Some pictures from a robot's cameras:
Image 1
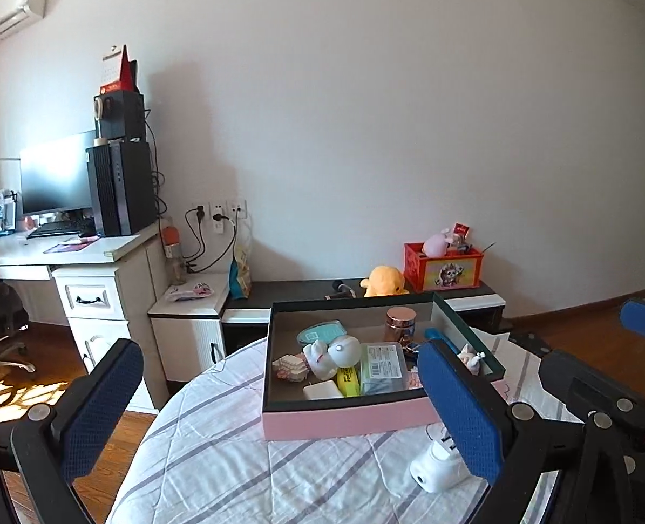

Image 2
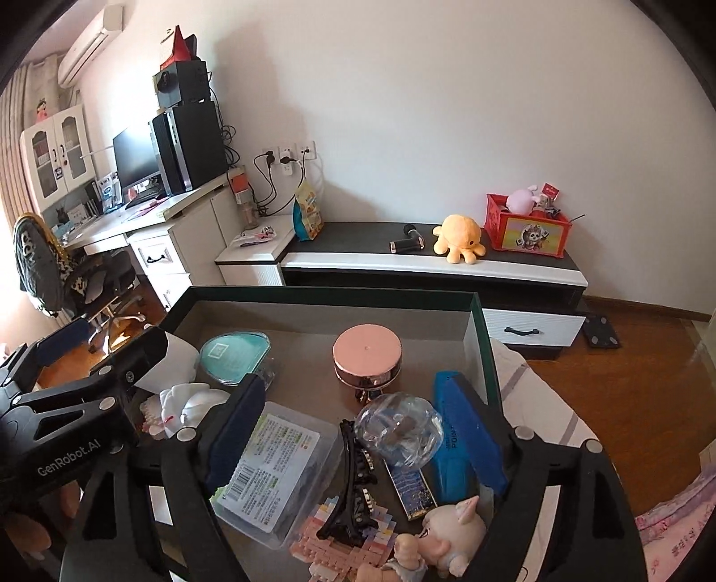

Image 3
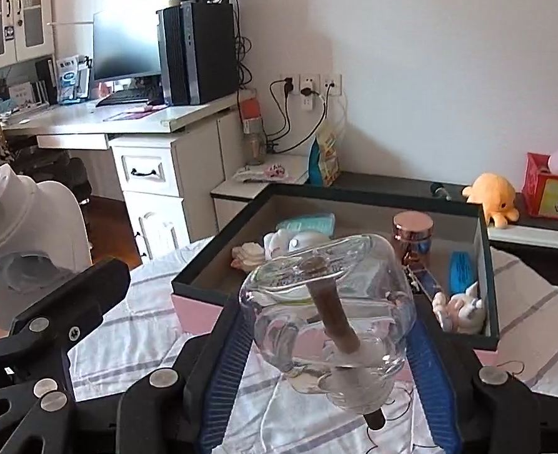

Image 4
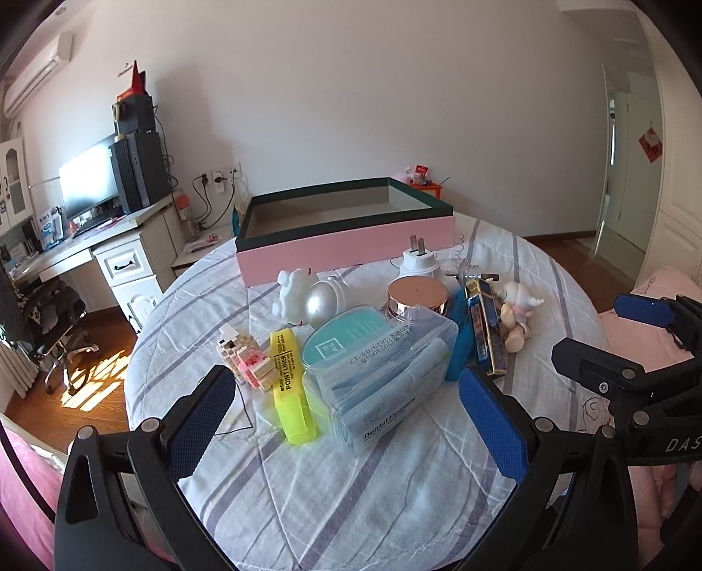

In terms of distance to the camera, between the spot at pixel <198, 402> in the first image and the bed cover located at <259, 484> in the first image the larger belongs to the spot at pixel <198, 402> in the first image.
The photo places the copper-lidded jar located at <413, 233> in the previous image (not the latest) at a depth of 0.4 metres.
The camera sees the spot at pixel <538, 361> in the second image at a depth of 1.0 metres.
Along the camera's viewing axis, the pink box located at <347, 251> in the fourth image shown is 0.3 metres out.
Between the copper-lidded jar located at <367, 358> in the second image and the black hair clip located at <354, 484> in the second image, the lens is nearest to the black hair clip.
